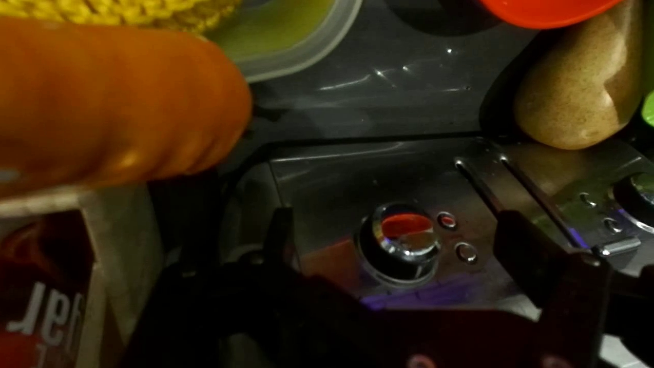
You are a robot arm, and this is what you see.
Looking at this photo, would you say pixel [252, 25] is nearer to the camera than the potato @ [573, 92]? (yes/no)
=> Yes
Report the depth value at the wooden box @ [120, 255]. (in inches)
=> About 5.6 inches
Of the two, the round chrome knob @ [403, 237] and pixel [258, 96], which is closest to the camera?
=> The round chrome knob @ [403, 237]
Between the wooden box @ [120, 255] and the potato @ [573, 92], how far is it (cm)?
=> About 24.4 centimeters
